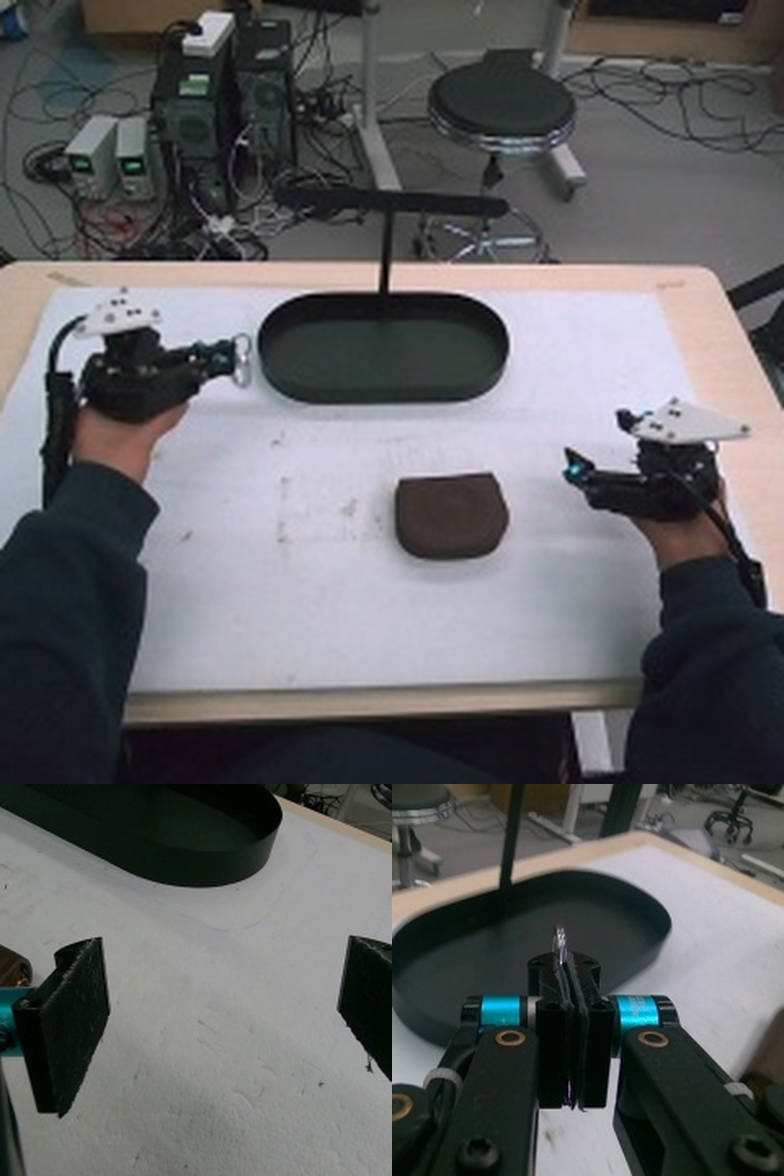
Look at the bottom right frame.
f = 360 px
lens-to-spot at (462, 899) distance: 0.31 m.
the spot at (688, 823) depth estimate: 2.95 m.
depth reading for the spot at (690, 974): 0.37 m.
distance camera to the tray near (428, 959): 0.29 m.
